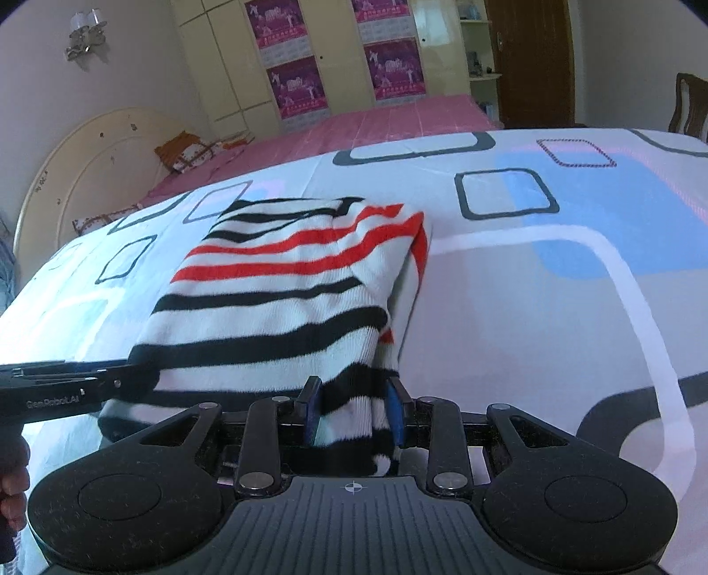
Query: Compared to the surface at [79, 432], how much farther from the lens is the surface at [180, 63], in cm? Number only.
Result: 151.8
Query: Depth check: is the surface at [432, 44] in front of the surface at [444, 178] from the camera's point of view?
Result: no
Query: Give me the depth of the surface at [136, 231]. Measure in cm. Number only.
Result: 53.7
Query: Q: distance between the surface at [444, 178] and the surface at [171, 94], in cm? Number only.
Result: 230.9
